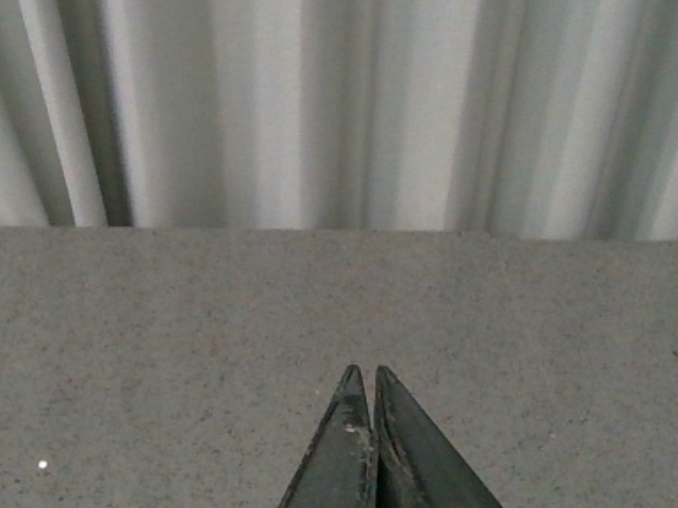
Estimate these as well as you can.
Q1. Give me the range from the camera to point <590, 423>.
A1. roughly 464 mm

Q2. Point <517, 66> is less than 1500 mm from camera, true?
A2. yes

Q3. How far does point <446, 469> lie from the point of view of this shot?
A3. roughly 79 mm

Q4. Could you check which is nearer to the camera, point <324, 340> or point <356, 69>?
A4. point <324, 340>

